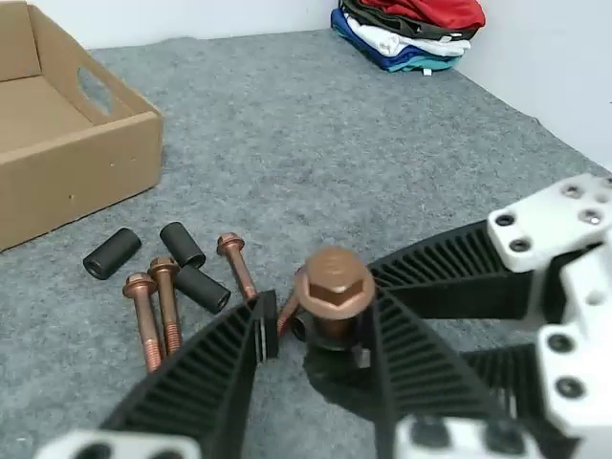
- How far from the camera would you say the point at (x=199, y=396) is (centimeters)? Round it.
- roughly 9 cm
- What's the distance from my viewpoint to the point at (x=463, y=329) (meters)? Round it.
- roughly 0.29 m
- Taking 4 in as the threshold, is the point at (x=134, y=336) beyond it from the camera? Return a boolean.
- true
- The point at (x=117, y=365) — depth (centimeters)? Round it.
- roughly 22 cm
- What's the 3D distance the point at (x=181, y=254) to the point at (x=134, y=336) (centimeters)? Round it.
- roughly 5 cm
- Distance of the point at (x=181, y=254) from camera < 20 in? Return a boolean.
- true
